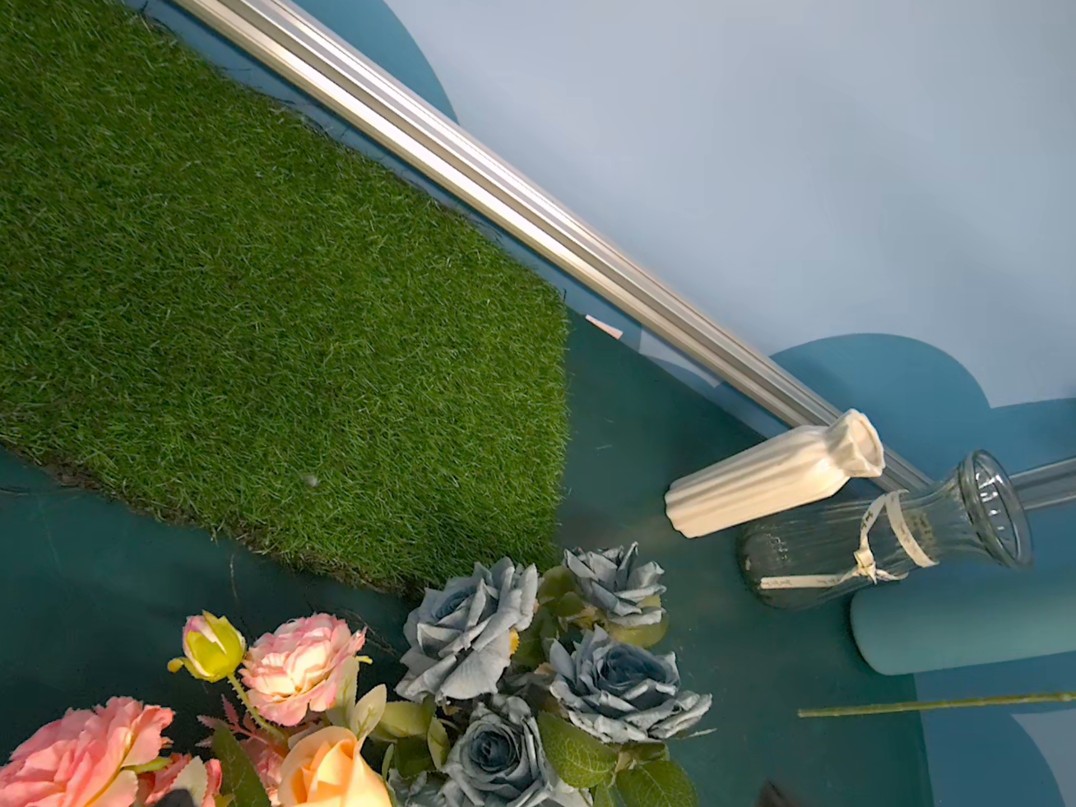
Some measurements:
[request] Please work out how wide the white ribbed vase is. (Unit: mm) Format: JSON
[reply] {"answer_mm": 57}
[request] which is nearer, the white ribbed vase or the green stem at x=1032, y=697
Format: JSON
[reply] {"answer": "white ribbed vase"}
